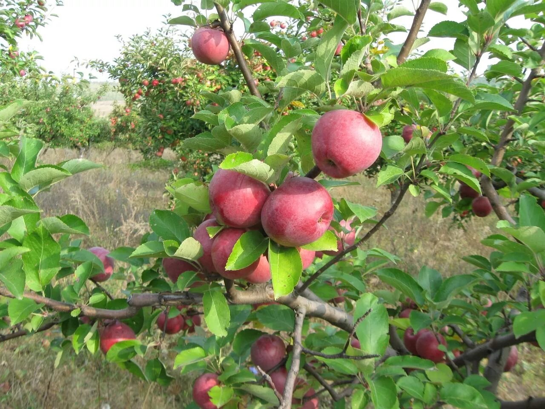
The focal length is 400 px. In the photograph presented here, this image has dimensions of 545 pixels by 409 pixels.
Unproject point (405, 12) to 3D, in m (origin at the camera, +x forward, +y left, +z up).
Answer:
(1.15, -0.38, 0.55)

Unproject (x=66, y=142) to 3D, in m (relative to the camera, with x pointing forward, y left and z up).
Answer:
(9.66, 4.95, 1.49)

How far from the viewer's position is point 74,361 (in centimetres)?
223

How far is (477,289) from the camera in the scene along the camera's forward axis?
1.18 m

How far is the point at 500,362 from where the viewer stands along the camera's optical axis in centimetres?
116

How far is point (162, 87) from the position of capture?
14.6 feet

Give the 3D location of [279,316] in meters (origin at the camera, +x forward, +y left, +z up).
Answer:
(1.04, -0.02, -0.29)

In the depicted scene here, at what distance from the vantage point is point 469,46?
37.1 inches

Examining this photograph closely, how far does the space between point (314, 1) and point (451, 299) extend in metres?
1.01

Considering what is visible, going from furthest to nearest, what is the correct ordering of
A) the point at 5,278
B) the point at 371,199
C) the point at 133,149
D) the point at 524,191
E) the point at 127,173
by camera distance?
the point at 133,149 → the point at 127,173 → the point at 371,199 → the point at 524,191 → the point at 5,278

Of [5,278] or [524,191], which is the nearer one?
[5,278]

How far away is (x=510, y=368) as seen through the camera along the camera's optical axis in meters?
1.47

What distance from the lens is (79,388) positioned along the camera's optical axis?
1.97m

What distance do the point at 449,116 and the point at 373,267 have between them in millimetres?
524

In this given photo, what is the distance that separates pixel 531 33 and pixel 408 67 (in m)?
1.40

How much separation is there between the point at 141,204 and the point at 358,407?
461 centimetres

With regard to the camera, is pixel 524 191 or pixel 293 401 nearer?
pixel 293 401

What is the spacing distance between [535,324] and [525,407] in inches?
13.1

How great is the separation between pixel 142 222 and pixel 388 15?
3.45m

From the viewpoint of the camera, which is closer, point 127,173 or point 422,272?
point 422,272

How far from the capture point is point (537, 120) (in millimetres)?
1300

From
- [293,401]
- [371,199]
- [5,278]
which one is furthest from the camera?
[371,199]

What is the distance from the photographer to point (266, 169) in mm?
539
